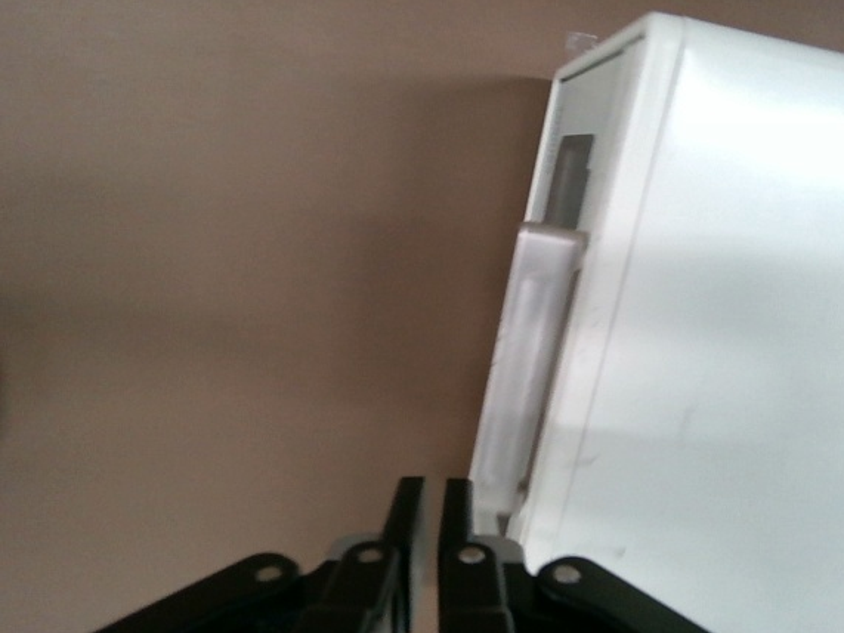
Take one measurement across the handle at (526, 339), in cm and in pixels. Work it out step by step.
True span ~ 13.3 cm
Opposite edges: (484, 512), (555, 227)
Apparent span = sqrt((555 - 484)**2 + (512 - 227)**2) = 294 px
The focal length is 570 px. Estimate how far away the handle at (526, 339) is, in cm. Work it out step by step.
Depth = focal length * true span / apparent span = 570 * 13.3 / 294 = 25.8 cm
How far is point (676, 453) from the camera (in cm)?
23.9
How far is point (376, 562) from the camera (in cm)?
10.7
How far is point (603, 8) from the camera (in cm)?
38.3
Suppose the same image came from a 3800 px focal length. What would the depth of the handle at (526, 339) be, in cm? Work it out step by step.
Depth = focal length * true span / apparent span = 3800 * 13.3 / 294 = 171.9 cm
